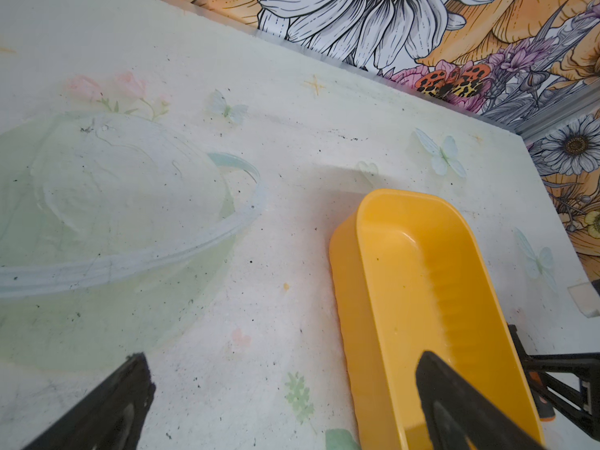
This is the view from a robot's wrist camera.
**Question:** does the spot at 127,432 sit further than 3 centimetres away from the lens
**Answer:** yep

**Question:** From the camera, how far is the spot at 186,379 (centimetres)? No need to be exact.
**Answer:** around 19 centimetres

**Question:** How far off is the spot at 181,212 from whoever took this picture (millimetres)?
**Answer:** around 231 millimetres

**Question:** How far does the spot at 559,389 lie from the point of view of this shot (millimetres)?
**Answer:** around 323 millimetres

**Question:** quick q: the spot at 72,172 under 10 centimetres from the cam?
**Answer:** nope

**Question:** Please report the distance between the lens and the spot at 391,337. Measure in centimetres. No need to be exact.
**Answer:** around 29 centimetres

